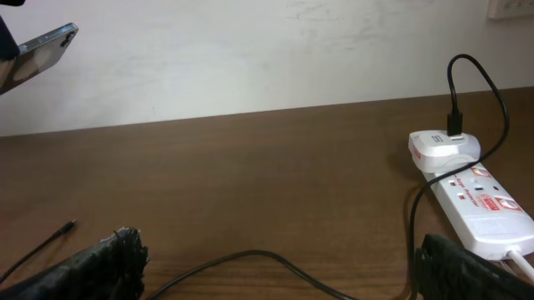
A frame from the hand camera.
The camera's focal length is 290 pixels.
- What left-right shift would put the TCP in line with the phone? A rough figure will do. Tell me briefly.
- Best guess: 22 cm left.
- how about the phone, up or down from the gripper's centerline in the gripper cam? Tell me briefly.
- Up, as the camera sees it.
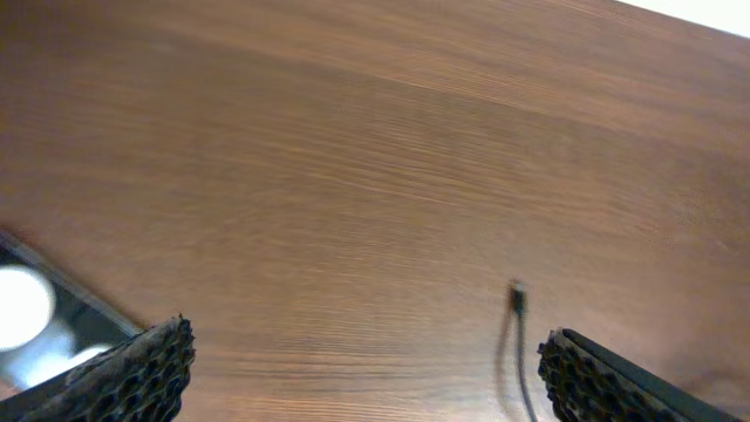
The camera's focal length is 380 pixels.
- What left-right shift would put the TCP in line with the phone at (61,326)? A rough figure will do. Tell me briefly.
- Best guess: 22 cm left.
